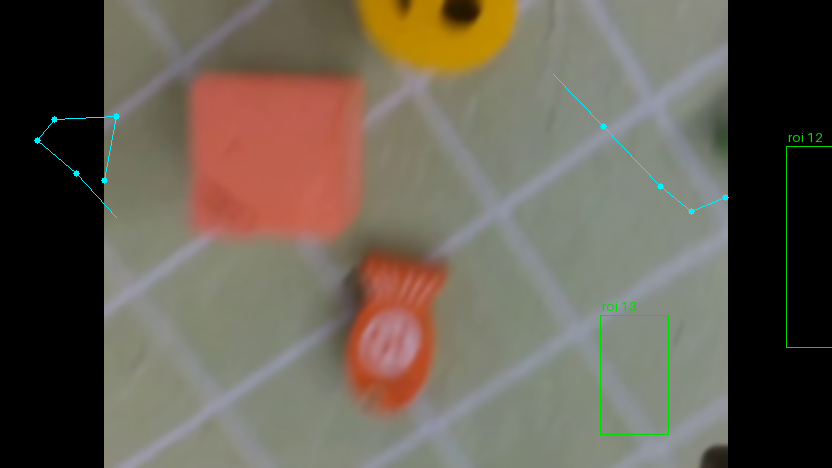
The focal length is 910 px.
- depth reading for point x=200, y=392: 26 centimetres
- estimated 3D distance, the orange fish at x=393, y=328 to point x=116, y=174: 9 centimetres
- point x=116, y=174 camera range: 26 centimetres
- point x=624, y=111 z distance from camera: 25 centimetres
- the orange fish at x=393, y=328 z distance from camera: 24 centimetres
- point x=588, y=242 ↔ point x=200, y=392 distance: 12 centimetres
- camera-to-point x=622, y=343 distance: 25 centimetres
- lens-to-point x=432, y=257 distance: 25 centimetres
